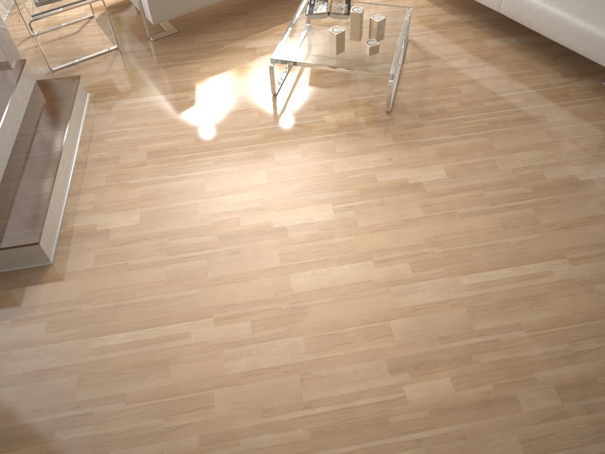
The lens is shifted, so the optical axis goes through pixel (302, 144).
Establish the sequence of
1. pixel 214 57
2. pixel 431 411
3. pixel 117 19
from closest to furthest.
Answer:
1. pixel 431 411
2. pixel 214 57
3. pixel 117 19

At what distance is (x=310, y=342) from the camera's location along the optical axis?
1.98m

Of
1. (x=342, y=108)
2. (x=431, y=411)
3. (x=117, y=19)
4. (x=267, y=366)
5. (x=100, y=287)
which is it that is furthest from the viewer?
(x=117, y=19)

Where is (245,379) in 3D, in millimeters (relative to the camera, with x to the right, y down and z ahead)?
(-208, 859, 1887)

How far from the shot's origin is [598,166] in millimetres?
2566

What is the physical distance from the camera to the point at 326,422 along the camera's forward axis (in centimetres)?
177

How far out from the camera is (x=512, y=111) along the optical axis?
9.47 ft

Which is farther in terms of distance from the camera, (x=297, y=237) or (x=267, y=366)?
(x=297, y=237)

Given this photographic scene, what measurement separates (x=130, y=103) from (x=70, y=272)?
3.75ft

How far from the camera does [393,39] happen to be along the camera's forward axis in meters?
3.00

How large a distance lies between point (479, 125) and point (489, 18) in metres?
1.15

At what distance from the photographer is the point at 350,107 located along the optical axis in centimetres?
296

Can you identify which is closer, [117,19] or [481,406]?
[481,406]

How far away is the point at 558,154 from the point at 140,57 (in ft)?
8.45

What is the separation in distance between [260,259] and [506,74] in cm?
190

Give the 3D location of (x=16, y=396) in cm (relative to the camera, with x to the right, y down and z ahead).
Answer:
(-103, 92, 187)

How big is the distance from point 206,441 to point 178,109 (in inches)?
70.7

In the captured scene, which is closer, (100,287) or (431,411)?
(431,411)

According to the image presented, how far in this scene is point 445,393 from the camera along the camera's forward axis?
5.99 ft

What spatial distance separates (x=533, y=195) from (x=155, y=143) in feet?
6.38

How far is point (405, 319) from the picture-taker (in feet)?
6.66

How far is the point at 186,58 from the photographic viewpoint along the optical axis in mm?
3381

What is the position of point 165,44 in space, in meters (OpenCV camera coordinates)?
(-0.93, -0.68, 3.52)
